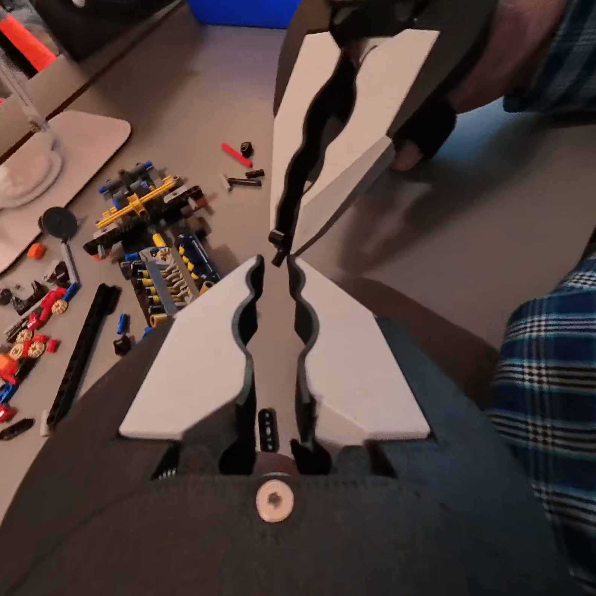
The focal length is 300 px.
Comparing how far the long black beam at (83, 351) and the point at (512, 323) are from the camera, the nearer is the point at (512, 323).
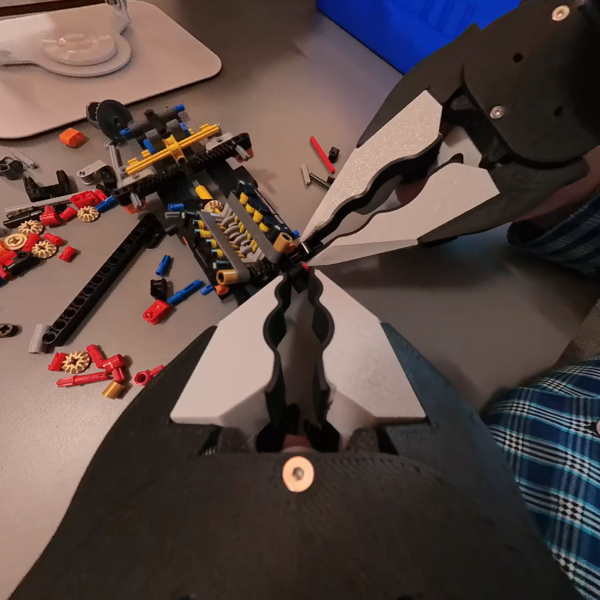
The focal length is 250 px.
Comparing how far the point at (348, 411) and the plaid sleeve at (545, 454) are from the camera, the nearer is the point at (348, 411).
